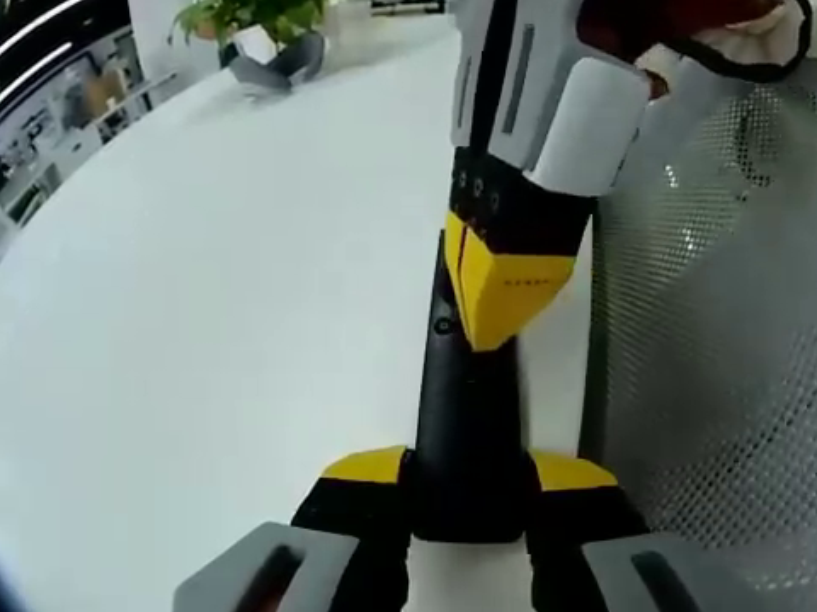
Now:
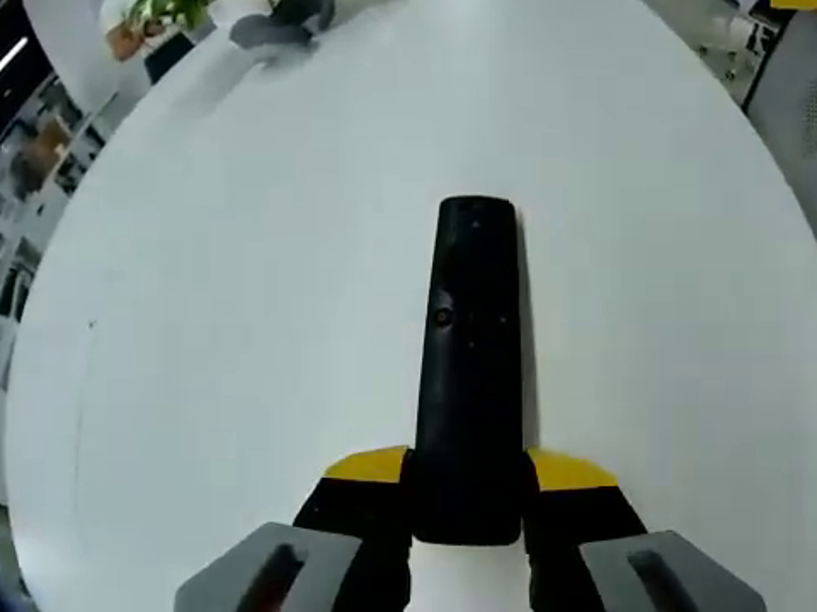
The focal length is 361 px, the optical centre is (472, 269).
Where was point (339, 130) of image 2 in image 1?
[243, 162]
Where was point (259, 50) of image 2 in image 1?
[251, 87]
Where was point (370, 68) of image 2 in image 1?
[297, 121]
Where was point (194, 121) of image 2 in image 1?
[190, 129]
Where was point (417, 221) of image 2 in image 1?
[227, 231]
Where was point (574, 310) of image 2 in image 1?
[253, 308]
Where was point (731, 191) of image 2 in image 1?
hidden
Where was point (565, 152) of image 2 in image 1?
[345, 202]
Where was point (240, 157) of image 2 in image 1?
[190, 165]
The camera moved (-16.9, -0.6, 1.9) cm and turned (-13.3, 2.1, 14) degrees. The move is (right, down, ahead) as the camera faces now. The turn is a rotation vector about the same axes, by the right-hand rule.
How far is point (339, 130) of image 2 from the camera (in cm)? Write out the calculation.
Match in image 1: (243, 162)
Lens distortion: too large to triangulate
Estimated depth ~ 24.7 cm
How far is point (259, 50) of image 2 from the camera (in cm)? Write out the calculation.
Match in image 1: (251, 87)
Lens distortion: too large to triangulate
Estimated depth ~ 33.4 cm
